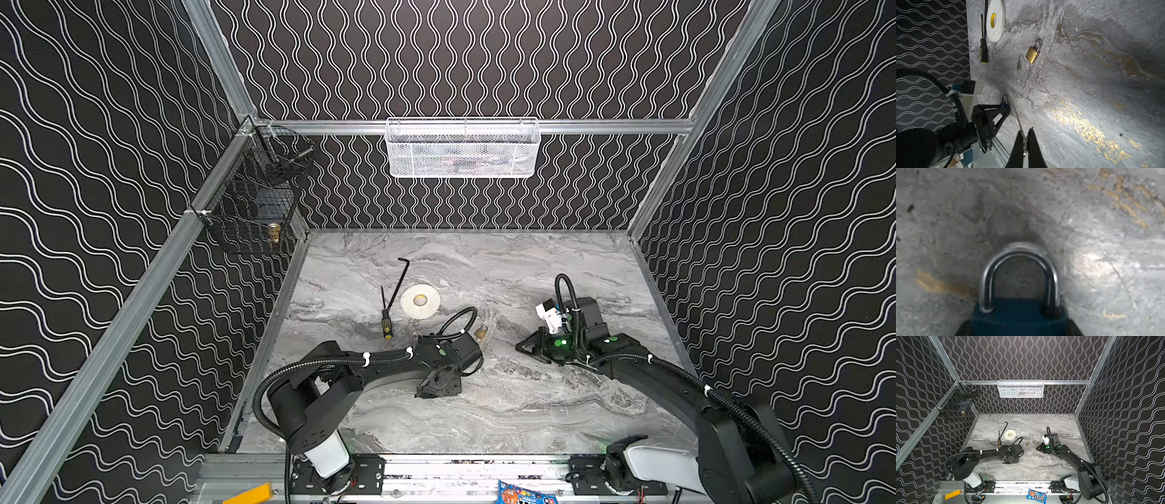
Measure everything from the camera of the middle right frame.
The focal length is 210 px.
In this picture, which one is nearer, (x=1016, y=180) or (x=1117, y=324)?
(x=1016, y=180)

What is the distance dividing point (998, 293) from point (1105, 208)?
5.6 cm

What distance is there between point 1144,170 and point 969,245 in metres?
0.07

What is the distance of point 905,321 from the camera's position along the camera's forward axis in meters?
0.10

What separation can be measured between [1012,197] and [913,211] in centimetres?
3.9

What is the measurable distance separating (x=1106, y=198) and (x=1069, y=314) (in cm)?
5.1

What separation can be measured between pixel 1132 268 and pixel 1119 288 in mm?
10

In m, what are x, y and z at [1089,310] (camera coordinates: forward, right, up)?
(0.102, 0.026, -0.023)

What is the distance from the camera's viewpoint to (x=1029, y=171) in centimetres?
7.5

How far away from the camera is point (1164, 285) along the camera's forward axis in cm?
9.9

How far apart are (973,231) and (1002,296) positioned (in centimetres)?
3.0

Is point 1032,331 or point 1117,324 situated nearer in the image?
point 1032,331

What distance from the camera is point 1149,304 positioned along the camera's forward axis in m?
0.10

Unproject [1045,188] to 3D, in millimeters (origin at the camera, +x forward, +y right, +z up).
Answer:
(78, 5, 23)

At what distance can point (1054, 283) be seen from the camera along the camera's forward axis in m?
0.09

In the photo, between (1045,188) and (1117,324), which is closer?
(1045,188)

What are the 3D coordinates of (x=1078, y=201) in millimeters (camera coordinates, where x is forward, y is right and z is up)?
(81, 18, 19)

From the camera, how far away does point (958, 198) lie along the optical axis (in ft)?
0.25

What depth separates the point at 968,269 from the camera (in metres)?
0.09

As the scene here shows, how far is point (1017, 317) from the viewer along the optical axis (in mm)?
87

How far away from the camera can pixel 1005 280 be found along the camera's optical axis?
9.3cm
